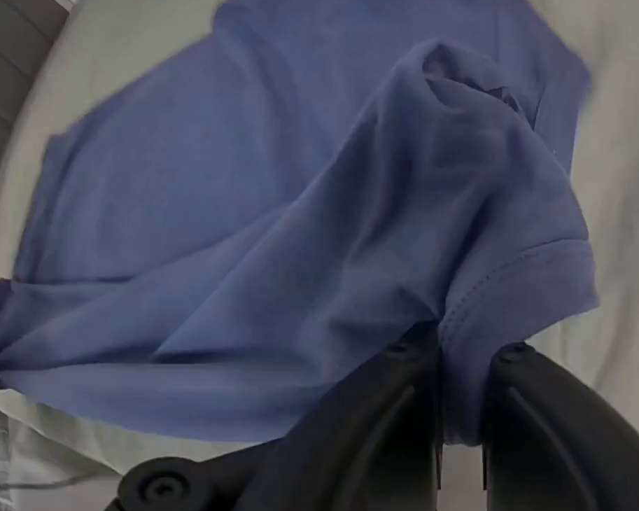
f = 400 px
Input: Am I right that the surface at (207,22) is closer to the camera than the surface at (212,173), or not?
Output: no
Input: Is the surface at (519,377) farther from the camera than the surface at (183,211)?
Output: no
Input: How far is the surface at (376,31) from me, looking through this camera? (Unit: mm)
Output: approximately 236 millimeters
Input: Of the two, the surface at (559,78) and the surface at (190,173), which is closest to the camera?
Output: the surface at (559,78)
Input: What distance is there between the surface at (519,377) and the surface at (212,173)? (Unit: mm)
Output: approximately 261 millimeters
